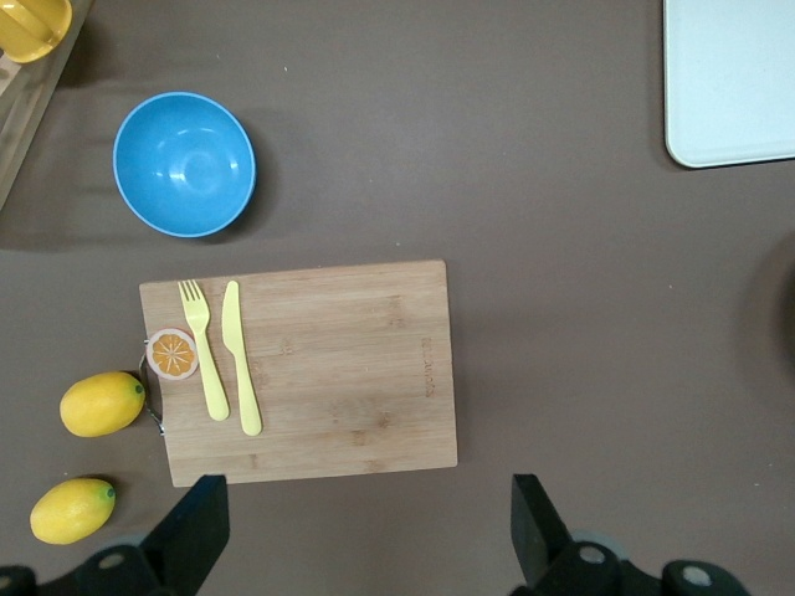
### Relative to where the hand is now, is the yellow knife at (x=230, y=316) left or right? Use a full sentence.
For alignment with the yellow knife at (x=230, y=316), the direction of travel is left.

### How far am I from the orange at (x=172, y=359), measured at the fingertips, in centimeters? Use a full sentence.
The Euclidean distance from the gripper fingertips to the orange at (x=172, y=359) is 43.3 cm.

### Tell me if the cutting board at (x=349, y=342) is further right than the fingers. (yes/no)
no

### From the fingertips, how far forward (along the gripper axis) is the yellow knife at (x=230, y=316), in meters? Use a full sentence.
Looking down the gripper's axis, the fingertips are behind the yellow knife at (x=230, y=316) by 0.357 m.

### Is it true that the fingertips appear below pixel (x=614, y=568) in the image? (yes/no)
No.

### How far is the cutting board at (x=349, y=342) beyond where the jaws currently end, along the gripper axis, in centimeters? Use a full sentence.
Along the gripper's pointing direction, the cutting board at (x=349, y=342) lies ahead of the fingertips by 36.2 cm.

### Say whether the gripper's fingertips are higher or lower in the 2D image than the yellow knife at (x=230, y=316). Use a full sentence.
In the 2D image, the gripper's fingertips appear lower than the yellow knife at (x=230, y=316).

